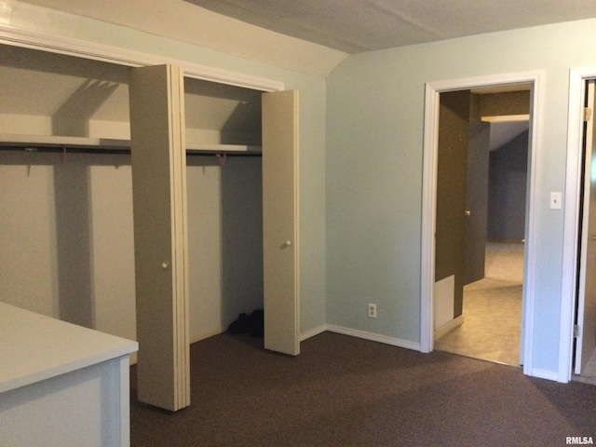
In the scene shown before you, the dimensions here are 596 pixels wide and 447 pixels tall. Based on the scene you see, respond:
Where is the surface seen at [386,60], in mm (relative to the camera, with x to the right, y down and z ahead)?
(659, -1204, 4066)

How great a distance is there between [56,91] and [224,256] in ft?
6.40

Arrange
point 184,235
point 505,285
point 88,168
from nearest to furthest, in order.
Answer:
point 184,235
point 88,168
point 505,285

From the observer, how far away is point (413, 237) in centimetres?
405

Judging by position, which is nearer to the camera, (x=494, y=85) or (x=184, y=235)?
(x=184, y=235)

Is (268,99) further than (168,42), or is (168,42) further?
(268,99)

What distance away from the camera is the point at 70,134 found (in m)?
3.39

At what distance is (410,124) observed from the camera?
13.1 feet

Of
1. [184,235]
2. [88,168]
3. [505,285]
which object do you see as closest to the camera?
[184,235]

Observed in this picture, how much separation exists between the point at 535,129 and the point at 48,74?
289 centimetres

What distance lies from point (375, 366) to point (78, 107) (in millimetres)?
2552

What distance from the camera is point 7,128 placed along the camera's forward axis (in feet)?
10.2

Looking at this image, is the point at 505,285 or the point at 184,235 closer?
the point at 184,235

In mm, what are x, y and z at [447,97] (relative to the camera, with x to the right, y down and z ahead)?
(1178, -994, 4324)

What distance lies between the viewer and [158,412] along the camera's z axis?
3.06 metres

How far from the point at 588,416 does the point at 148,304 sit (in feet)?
8.17

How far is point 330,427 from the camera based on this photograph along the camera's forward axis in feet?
9.44

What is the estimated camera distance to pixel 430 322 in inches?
159

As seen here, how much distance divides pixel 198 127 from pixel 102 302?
4.89ft

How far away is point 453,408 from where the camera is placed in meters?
3.11

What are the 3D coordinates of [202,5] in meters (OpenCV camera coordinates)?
(-0.52, -1.19, 3.00)

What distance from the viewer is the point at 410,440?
9.04 feet

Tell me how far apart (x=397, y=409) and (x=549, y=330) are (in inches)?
46.8
